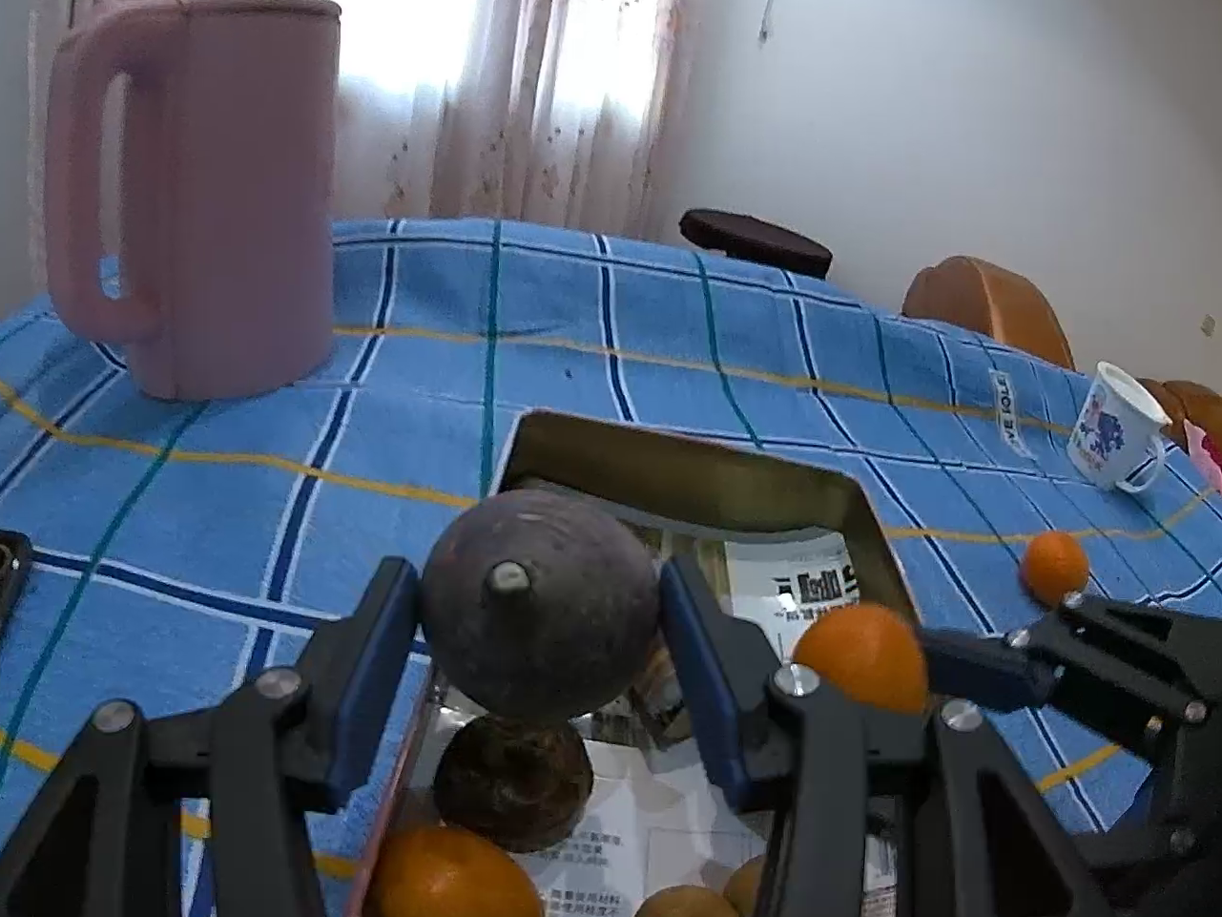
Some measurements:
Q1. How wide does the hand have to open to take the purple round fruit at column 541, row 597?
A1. 4.8 centimetres

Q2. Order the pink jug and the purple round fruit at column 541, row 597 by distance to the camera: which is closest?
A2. The purple round fruit

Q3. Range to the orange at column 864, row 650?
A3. 11.0 centimetres

